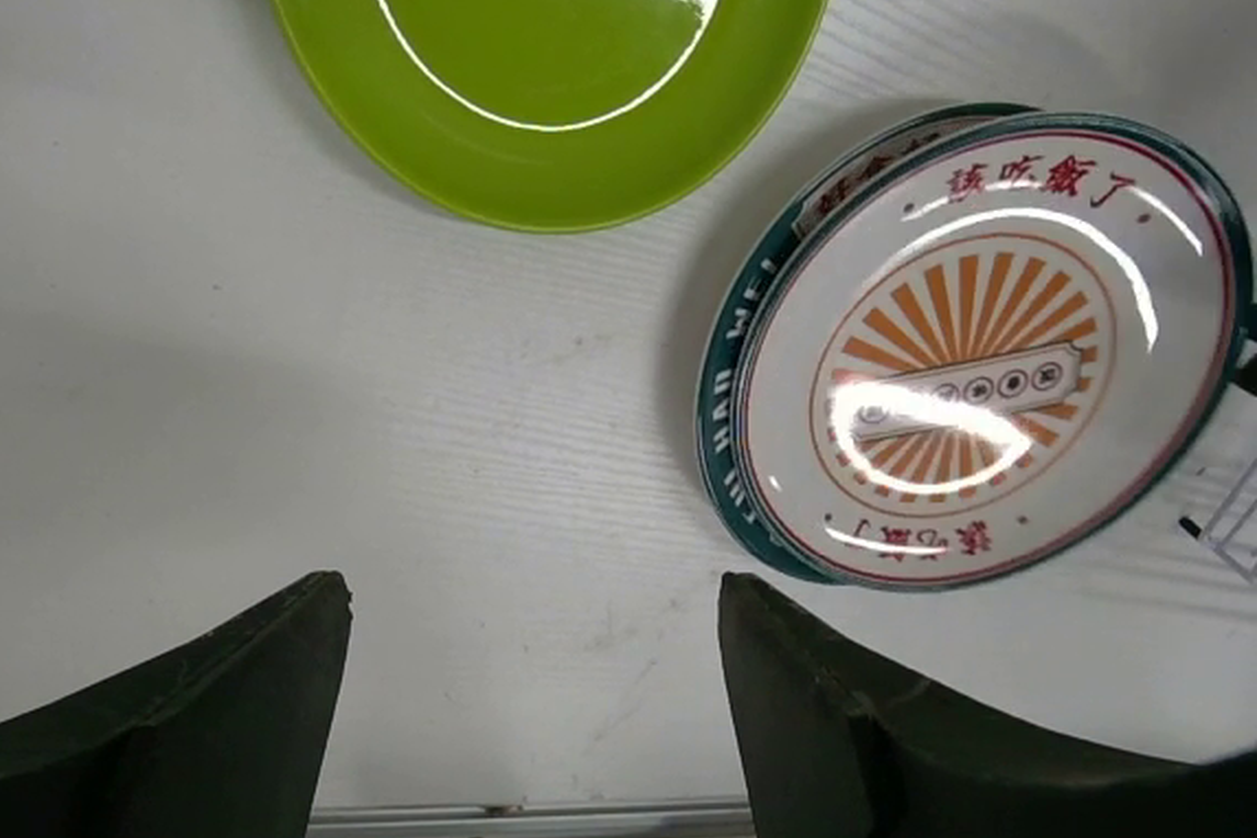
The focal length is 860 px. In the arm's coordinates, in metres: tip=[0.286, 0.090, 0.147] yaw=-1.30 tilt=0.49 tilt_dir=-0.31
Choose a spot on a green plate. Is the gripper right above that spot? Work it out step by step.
Green plate: at (545, 69)
Going straight down, the gripper lands at: (416, 353)
Error right in the image ≈ 0.040 m
Error up in the image ≈ 0.079 m
Image right, in the arm's axes = (cos(yaw), sin(yaw)) = (cos(-1.30), sin(-1.30)) = (0.267, -0.964)
Image up, in the arm's axes = (-sin(yaw), cos(yaw)) = (0.964, 0.267)
Move = error right × image right + error up × image up = 0.040 × (0.267, -0.964) + 0.079 × (0.964, 0.267) = (0.087, -0.017) m
Target = tip + move = (0.286, 0.090) + (0.087, -0.017) = (0.373, 0.073) m
Distance to move = √(0.087² + (-0.017)²) = 0.089 m
Lined up (within 0.02 m)? 0.089 ≥ 0.02, so no
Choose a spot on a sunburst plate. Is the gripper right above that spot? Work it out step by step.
Sunburst plate: at (994, 354)
Going straight down, the gripper lands at: (416, 353)
Error right in the image ≈ 0.212 m
Error up in the image ≈ -0.017 m
Image right, in the arm's axes = (cos(yaw), sin(yaw)) = (cos(-1.30), sin(-1.30)) = (0.267, -0.964)
Image up, in the arm's axes = (-sin(yaw), cos(yaw)) = (0.964, 0.267)
Move = error right × image right + error up × image up = 0.212 × (0.267, -0.964) + (-0.017) × (0.964, 0.267) = (0.040, -0.209) m
Target = tip + move = (0.286, 0.090) + (0.040, -0.209) = (0.326, -0.119) m
Distance to move = √(0.040² + (-0.209)²) = 0.213 m
Lined up (within 0.02 m)? 0.213 ≥ 0.02, so no
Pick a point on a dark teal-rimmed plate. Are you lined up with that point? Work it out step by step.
Dark teal-rimmed plate: at (716, 431)
Going straight down, the gripper lands at: (416, 353)
Error right in the image ≈ 0.096 m
Error up in the image ≈ -0.031 m
Image right, in the arm's axes = (cos(yaw), sin(yaw)) = (cos(-1.30), sin(-1.30)) = (0.267, -0.964)
Image up, in the arm's axes = (-sin(yaw), cos(yaw)) = (0.964, 0.267)
Move = error right × image right + error up × image up = 0.096 × (0.267, -0.964) + (-0.031) × (0.964, 0.267) = (-0.004, -0.101) m
Target = tip + move = (0.286, 0.090) + (-0.004, -0.101) = (0.282, -0.011) m
Distance to move = √((-0.004)² + (-0.101)²) = 0.101 m
Lined up (within 0.02 m)? 0.101 ≥ 0.02, so no
